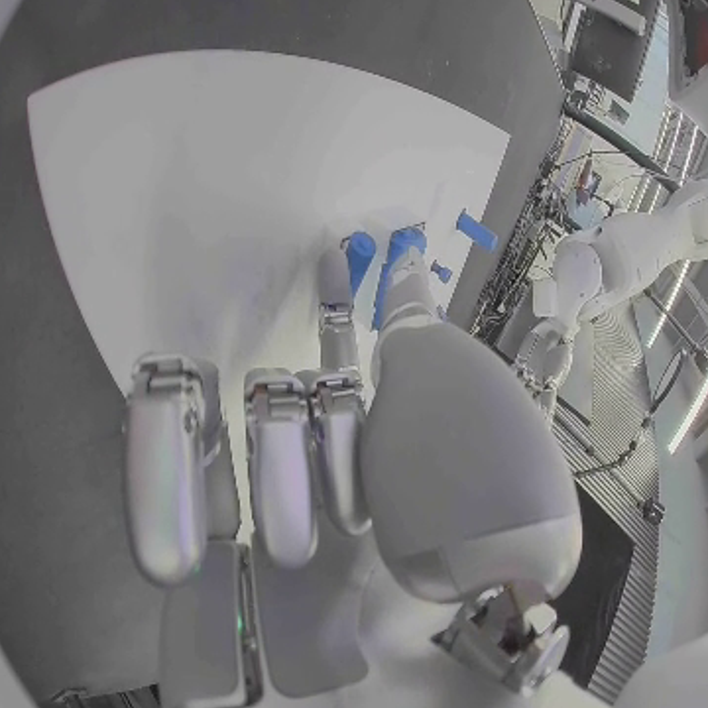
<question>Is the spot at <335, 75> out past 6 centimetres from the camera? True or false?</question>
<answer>true</answer>
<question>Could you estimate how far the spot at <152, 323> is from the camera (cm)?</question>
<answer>9.0 centimetres</answer>
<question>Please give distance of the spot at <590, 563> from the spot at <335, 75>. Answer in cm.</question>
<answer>159.7 centimetres</answer>
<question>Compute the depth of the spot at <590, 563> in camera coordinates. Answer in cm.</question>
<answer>78.8 centimetres</answer>
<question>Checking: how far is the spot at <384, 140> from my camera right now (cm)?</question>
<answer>12.7 centimetres</answer>
